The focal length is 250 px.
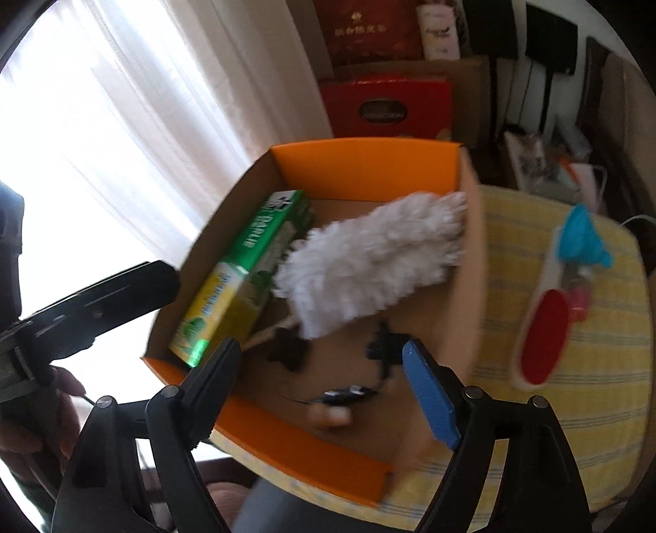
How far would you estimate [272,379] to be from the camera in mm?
238

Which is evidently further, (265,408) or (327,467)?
(265,408)

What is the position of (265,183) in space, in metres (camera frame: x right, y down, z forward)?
(-0.073, -0.116, 0.311)

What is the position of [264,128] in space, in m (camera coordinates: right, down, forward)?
(-0.081, -0.199, 0.305)

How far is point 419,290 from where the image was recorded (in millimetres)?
238

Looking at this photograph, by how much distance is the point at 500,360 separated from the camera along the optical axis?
7.18 inches

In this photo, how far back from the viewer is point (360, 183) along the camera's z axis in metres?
0.295

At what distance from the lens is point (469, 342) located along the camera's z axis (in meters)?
0.127

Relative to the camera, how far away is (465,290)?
0.168m

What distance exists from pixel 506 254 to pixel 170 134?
458mm

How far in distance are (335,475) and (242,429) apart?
0.073 meters

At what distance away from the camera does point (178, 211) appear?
1.184 feet

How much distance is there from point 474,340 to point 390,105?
1.779 feet

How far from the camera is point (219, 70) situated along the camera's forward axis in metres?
0.210

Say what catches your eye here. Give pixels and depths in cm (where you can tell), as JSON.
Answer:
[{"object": "blue funnel", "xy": [586, 234]}, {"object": "open cardboard box", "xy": [369, 168], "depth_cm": 27.0}, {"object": "yellow checked cloth", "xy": [593, 403]}, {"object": "white fluffy duster", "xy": [369, 263], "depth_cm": 21.3}, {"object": "red lint brush", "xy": [541, 340]}]

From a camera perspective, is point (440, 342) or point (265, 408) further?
point (265, 408)

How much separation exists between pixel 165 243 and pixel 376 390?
1.281 feet

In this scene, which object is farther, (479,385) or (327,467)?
(479,385)
